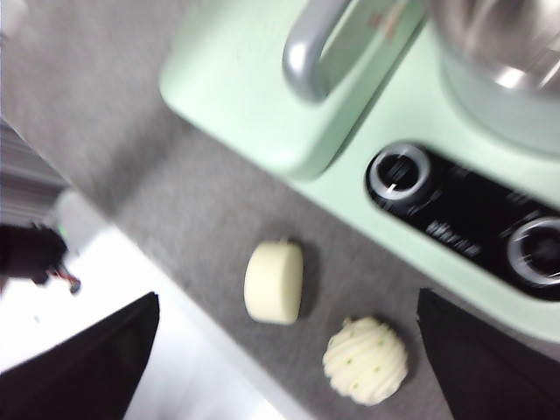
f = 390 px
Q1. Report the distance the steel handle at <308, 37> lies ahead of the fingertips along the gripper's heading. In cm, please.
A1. The approach-axis offset between the TCP and the steel handle at <308, 37> is 14.0 cm.

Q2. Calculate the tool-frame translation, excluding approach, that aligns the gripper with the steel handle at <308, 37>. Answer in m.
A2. Aligning the claw with the steel handle at <308, 37> in the tool frame takes 0.011 m to the right and 0.082 m up.

